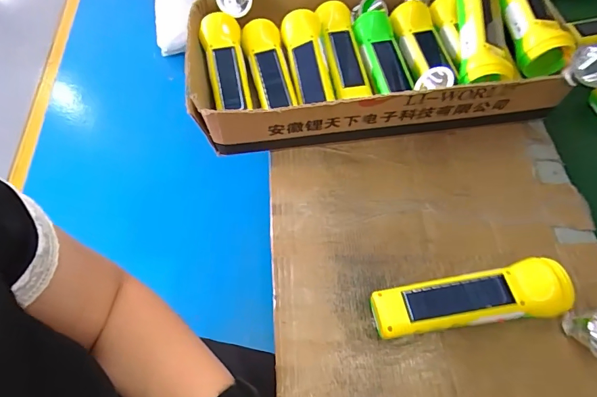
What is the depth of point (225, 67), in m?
0.46
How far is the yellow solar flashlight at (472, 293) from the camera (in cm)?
35.8
